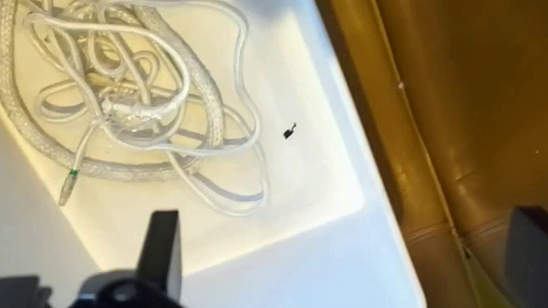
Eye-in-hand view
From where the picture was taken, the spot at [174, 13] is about 18.8 inches away.
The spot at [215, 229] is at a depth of 21.6 inches.
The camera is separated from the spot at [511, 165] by 22.1 inches.
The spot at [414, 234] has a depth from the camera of 22.0 inches.
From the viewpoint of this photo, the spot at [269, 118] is 20.2 inches away.
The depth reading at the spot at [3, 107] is 19.7 inches.
